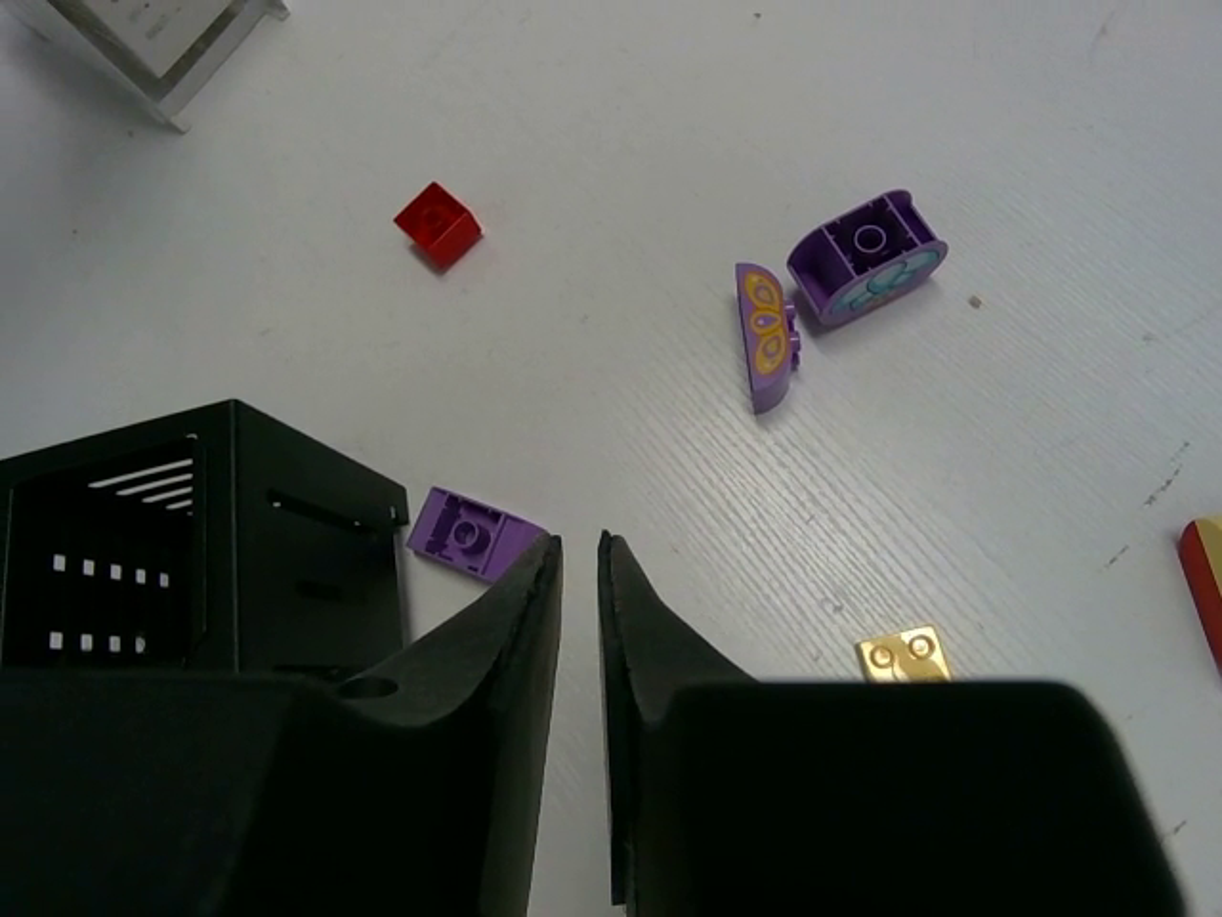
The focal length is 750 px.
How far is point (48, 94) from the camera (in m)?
0.519
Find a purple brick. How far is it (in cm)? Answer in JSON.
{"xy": [468, 535], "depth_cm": 35.9}
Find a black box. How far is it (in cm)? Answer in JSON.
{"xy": [205, 539], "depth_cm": 24.5}
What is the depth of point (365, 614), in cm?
31.3
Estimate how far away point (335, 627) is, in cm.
28.8
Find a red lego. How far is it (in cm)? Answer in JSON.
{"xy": [440, 224], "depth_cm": 39.9}
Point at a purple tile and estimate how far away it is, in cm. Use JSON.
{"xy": [770, 339], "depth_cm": 33.0}
